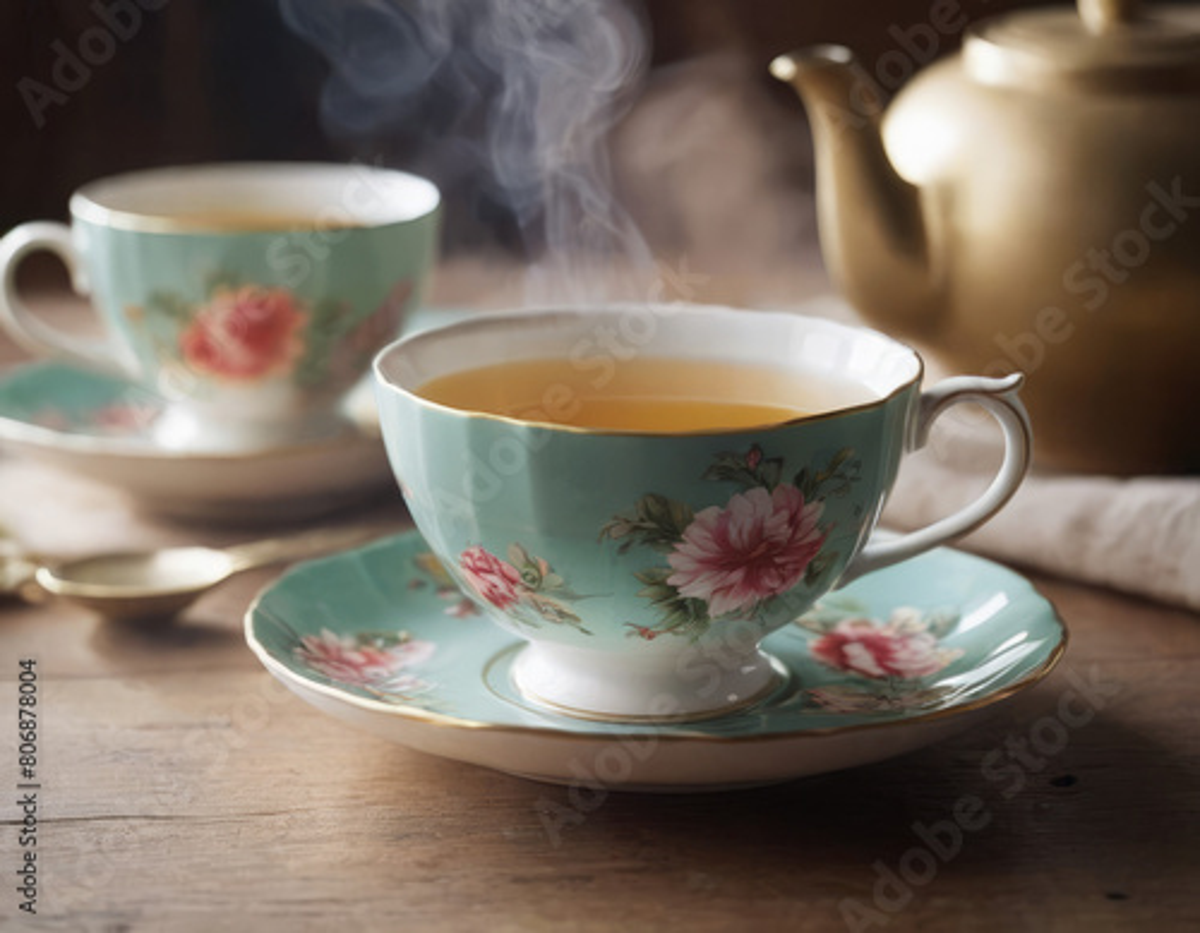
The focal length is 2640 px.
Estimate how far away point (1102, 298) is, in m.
0.59
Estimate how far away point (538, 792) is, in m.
0.47
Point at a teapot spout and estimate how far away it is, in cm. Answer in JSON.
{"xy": [862, 195], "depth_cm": 61.7}
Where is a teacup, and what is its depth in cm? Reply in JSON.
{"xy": [668, 502], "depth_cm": 45.7}
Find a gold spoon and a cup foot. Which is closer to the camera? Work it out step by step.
Gold spoon: pixel (178, 572), depth ≈ 57.0 cm
Cup foot: pixel (642, 684), depth ≈ 48.0 cm
Comparison: 48.0 < 57.0
Closer: cup foot
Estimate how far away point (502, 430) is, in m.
0.46
